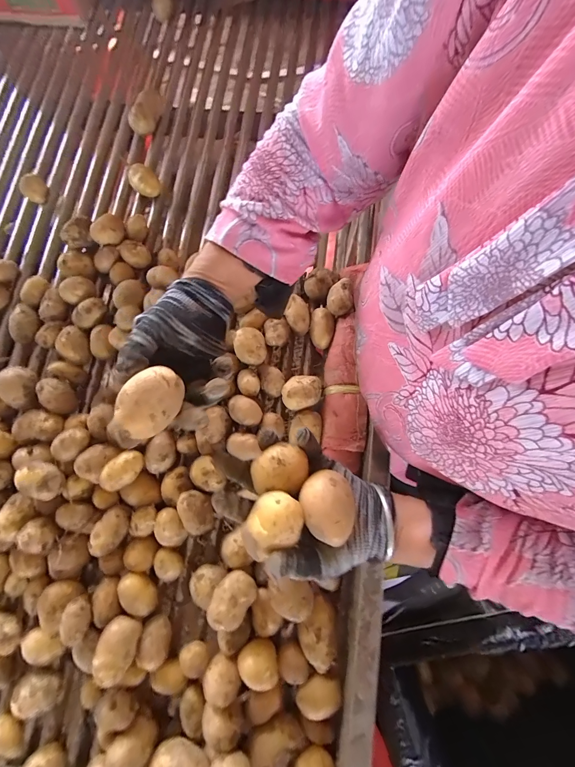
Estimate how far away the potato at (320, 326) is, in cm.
43.5
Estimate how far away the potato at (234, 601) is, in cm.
34.8
